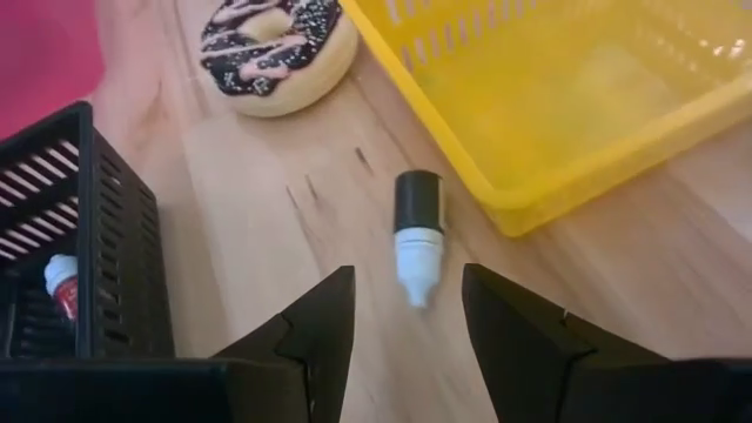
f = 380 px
- Compared to the red-capped bottle at x=59, y=282, is the small black-and-white bottle at x=417, y=229 more to the left or to the right in this photo?
A. right
B. left
- A.
- Does moving the gripper forward 20 mm result in the fingertips passing the red-capped bottle at x=59, y=282?
A. Yes
B. No
- B.
